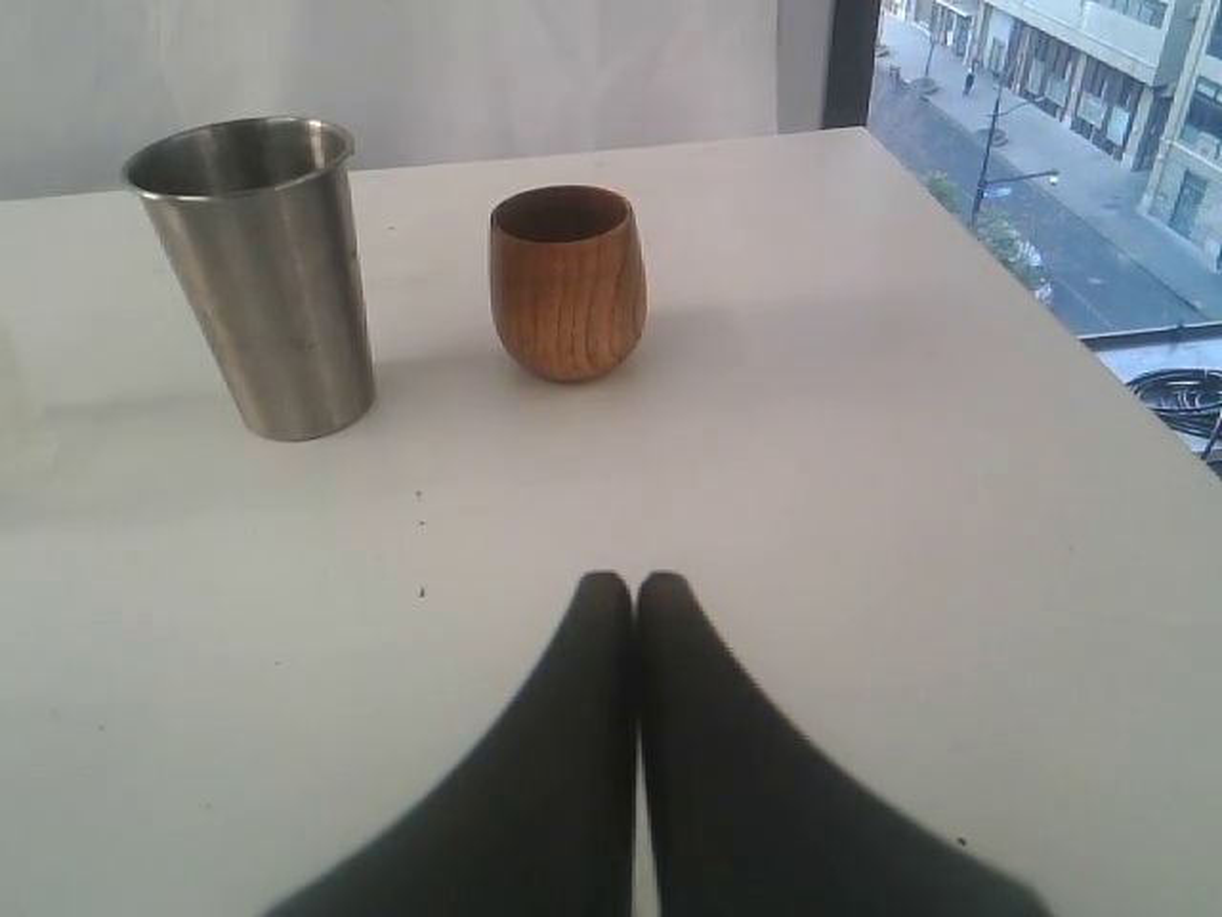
Tell me the width of the brown cup at (566, 266) in the real world. (Unit: inches) Roughly is fine.
I'd put it at 3 in.
